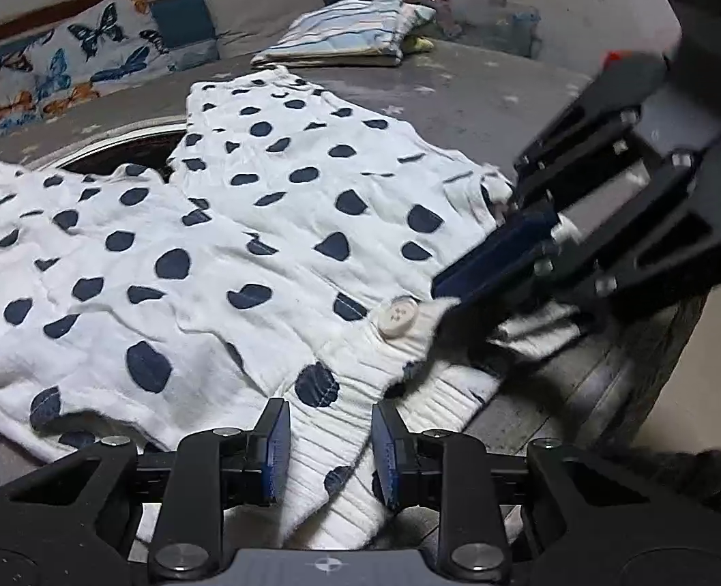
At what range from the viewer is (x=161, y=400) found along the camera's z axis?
6.29 inches

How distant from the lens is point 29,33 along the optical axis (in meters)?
1.777

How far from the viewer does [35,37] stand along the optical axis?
1.509 m

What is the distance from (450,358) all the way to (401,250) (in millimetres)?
66

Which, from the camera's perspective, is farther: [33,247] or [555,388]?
[33,247]

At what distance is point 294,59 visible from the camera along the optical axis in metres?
0.624

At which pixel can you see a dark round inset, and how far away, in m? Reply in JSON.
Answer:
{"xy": [123, 151], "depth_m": 0.424}

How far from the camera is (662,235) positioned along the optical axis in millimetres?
118

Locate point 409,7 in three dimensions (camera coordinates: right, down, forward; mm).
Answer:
(77, -416, 662)

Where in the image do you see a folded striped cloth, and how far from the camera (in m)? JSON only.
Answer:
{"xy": [348, 31], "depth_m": 0.615}

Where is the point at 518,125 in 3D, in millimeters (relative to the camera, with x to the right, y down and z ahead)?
(145, -151, 433)

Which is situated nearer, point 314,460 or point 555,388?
point 314,460

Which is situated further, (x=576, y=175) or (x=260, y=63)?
(x=260, y=63)

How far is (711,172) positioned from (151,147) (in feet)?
1.434

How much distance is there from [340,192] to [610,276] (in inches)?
7.05

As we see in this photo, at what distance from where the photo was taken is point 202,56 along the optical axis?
2033 millimetres

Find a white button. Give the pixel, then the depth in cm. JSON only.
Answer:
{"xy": [399, 320], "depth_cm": 18.7}

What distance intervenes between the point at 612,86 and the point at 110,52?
6.713 feet

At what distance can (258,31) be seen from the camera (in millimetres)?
2049

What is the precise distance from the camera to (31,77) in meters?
1.502
